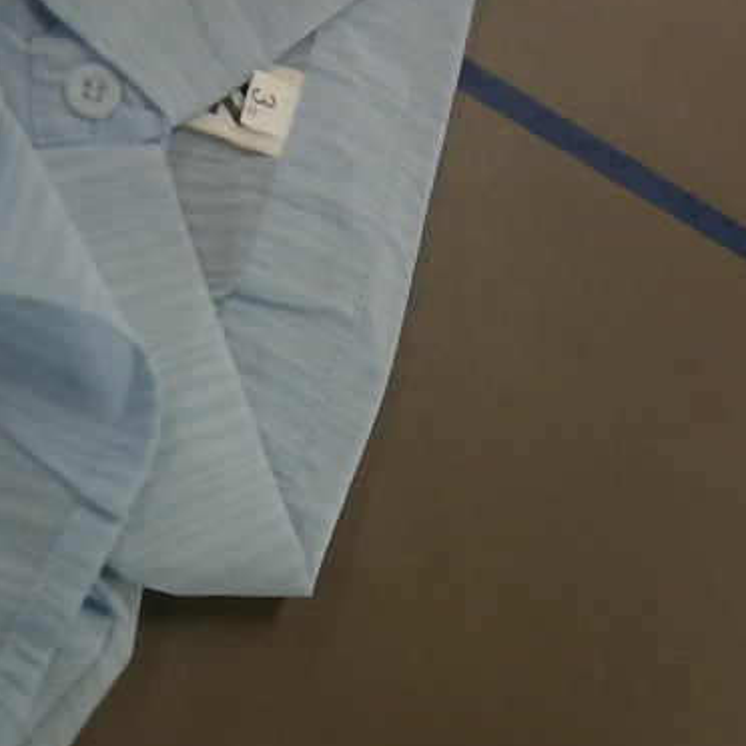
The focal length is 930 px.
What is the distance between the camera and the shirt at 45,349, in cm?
18.9
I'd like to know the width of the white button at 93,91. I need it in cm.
1.2
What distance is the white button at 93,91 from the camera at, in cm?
20.8
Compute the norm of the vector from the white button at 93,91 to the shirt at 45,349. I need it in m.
0.064
